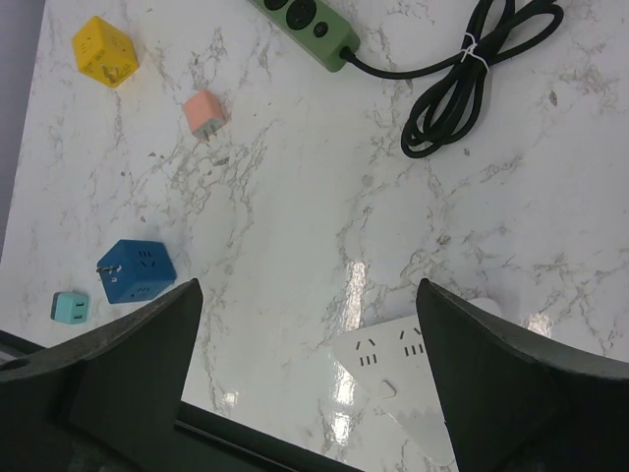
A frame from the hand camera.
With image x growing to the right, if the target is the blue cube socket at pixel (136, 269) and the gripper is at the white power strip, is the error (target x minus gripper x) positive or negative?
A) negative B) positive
A) negative
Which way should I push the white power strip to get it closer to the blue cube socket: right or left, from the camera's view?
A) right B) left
B) left
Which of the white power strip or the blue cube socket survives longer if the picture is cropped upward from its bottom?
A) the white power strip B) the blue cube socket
B) the blue cube socket
